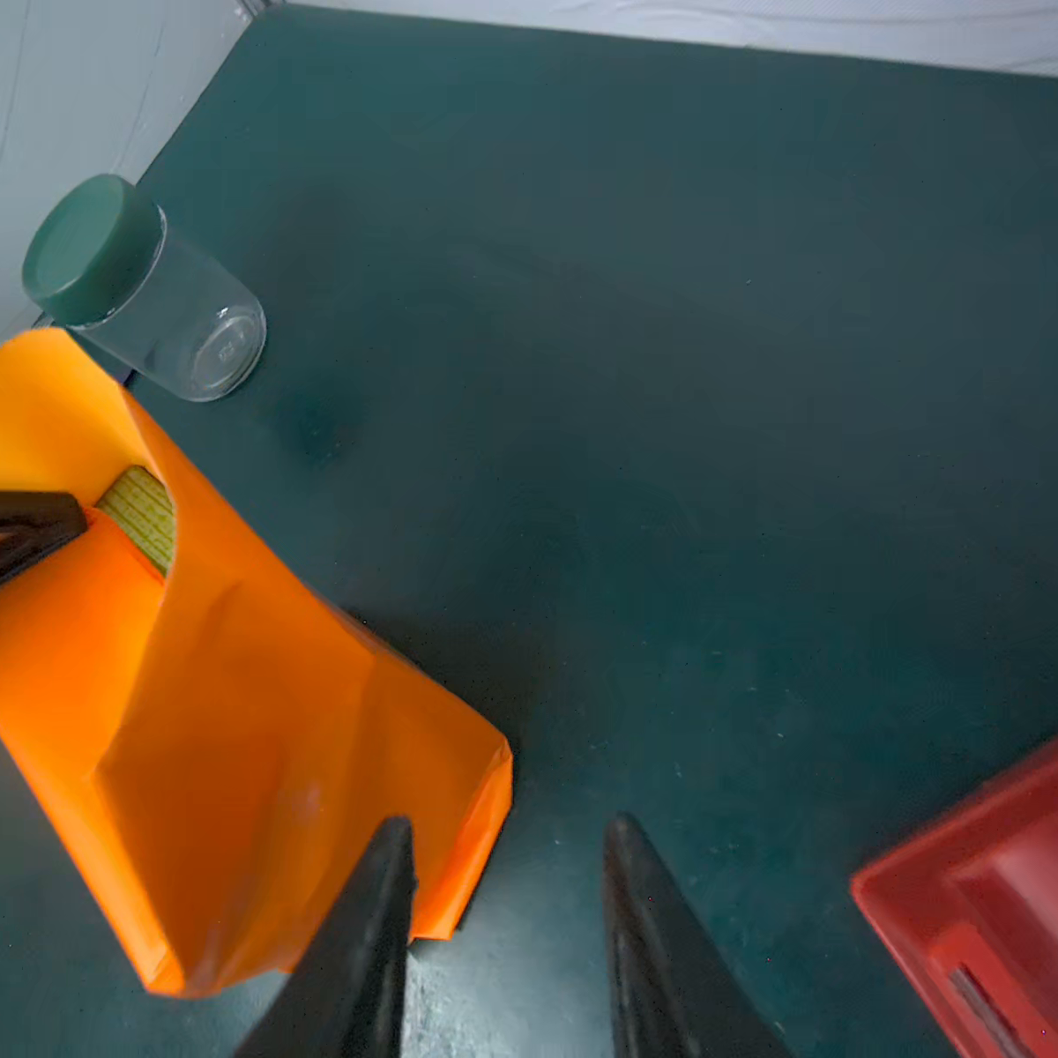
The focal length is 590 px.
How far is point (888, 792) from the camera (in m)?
0.207
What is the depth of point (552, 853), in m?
0.240
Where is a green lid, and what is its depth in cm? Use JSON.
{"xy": [101, 229], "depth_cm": 32.5}
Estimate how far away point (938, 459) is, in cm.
23.7
